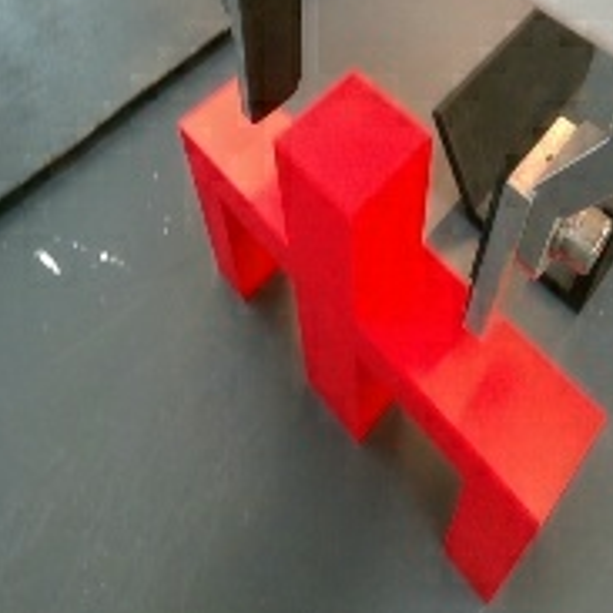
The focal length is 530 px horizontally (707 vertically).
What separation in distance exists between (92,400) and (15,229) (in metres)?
0.095

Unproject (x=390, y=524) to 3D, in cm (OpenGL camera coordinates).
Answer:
(3.1, -6.0, -19.2)

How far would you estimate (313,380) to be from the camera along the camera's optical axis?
0.703 ft

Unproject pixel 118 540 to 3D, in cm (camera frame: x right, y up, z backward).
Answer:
(-7.0, -6.5, -20.0)

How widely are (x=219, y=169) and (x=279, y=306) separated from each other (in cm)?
6.7

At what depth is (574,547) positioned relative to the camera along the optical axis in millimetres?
182

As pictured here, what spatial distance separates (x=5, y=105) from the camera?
274 mm

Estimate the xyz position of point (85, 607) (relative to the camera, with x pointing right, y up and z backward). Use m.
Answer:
(-0.078, -0.080, -0.190)

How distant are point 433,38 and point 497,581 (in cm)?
24.2

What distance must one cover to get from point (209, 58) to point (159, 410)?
0.582 ft

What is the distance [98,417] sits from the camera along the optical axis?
0.732 ft

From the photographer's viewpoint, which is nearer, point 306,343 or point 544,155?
point 544,155

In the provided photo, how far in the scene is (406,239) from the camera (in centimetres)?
15.2

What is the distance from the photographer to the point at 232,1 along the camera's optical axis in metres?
0.122

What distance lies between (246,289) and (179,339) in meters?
0.034

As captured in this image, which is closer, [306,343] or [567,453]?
[567,453]

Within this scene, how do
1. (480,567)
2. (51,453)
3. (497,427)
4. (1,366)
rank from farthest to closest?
(1,366), (51,453), (480,567), (497,427)

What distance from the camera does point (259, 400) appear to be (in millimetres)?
219

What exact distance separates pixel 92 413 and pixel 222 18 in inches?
7.68

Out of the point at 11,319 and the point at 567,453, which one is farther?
the point at 11,319

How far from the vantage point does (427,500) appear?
0.195 meters

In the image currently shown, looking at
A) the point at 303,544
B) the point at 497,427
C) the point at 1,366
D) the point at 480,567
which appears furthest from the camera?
the point at 1,366

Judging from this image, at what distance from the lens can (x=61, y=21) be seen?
28.3cm
